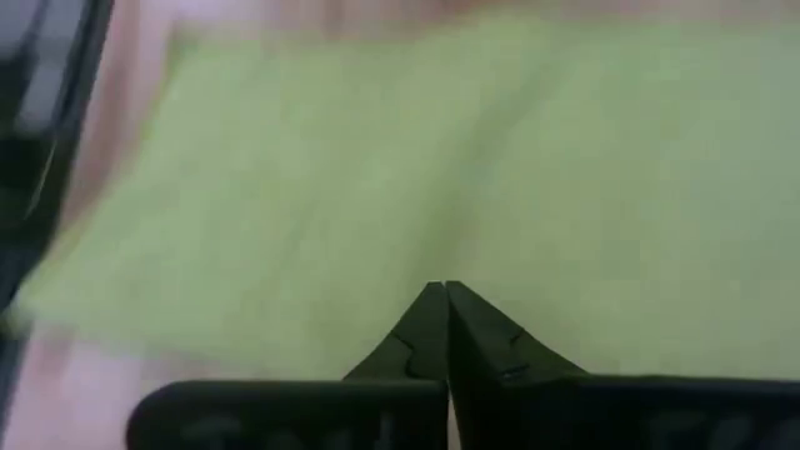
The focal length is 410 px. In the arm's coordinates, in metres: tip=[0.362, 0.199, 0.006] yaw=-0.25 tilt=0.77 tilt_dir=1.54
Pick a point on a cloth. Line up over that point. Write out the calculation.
Cloth: at (375, 188)
Where the gripper would land: (449, 311)
Gap right in the image ≈ -0.026 m
Gap up in the image ≈ 0.047 m
Image right, in the arm's axes = (cos(yaw), sin(yaw)) = (cos(-0.25), sin(-0.25)) = (0.969, -0.247)
Image up, in the arm's axes = (-sin(yaw), cos(yaw)) = (0.247, 0.969)
Move = gap right · image right + gap up · image up = -0.026 · (0.969, -0.247) + 0.047 · (0.247, 0.969) = (-0.014, 0.052) m
Target = tip + move = (0.362, 0.199) + (-0.014, 0.052) = (0.348, 0.251) m
Distance to move = √((-0.014)² + 0.052²) = 0.054 m
Already lined up (within 0.02 m)? 0.054 ≥ 0.02, so no
